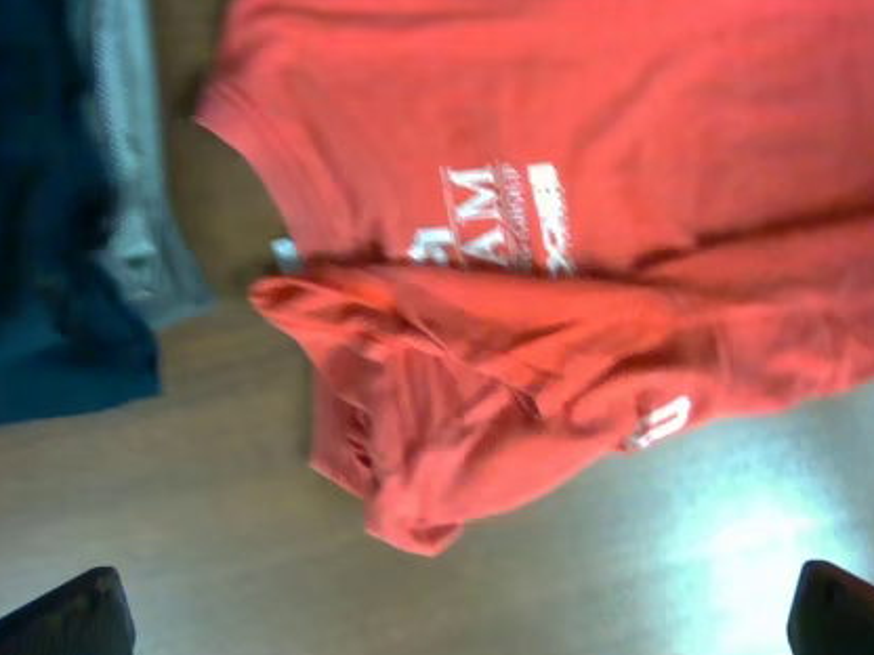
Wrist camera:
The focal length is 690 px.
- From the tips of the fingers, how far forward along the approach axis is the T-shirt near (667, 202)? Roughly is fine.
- Approx. 0.32 m.
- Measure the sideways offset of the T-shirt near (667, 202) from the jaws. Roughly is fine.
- 0.12 m to the right, more or less.
